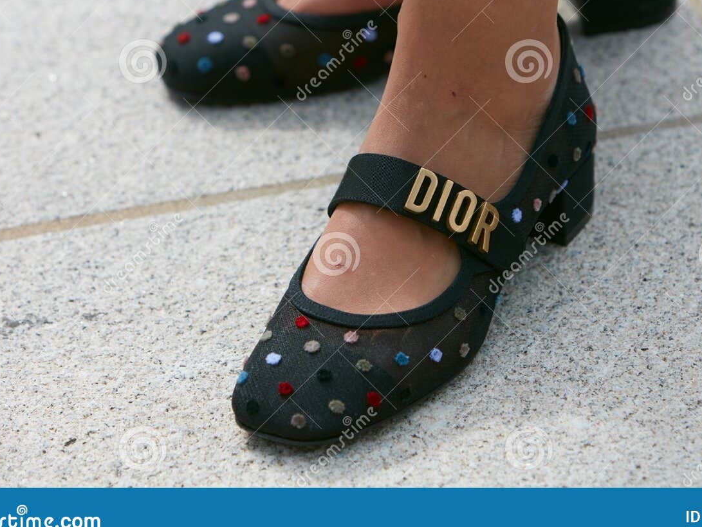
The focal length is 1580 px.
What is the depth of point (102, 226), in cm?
67.1
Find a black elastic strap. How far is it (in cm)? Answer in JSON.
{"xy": [395, 196], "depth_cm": 58.5}
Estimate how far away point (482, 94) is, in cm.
59.8
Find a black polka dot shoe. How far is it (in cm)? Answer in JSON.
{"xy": [364, 40], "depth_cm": 71.9}
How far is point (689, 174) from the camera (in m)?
0.683
